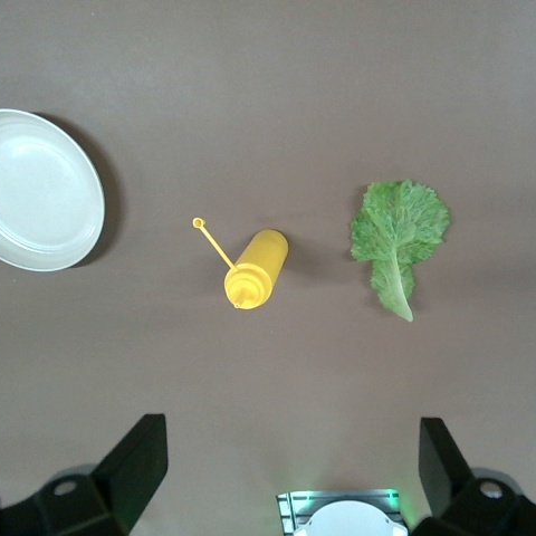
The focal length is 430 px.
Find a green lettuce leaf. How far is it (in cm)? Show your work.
Pixel: (398, 228)
Opposite edges: (375, 288), (416, 183)
Apparent span = sqrt((416 - 375)^2 + (288 - 183)^2) = 113 px
Actual span: about 13.8 cm
Depth = focal length * actual span / apparent span = 430 * 13.8 / 113 = 52.5 cm
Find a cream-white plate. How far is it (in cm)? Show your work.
Pixel: (34, 187)
Opposite edges: (35, 115), (35, 270)
Apparent span = 270 - 115 = 155 px
Actual span: about 19.6 cm
Depth = focal length * actual span / apparent span = 430 * 19.6 / 155 = 54.4 cm
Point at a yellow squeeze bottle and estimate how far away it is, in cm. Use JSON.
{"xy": [251, 278], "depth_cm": 41.3}
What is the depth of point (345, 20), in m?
0.468
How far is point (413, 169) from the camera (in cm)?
51.8
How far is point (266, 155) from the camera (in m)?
0.520
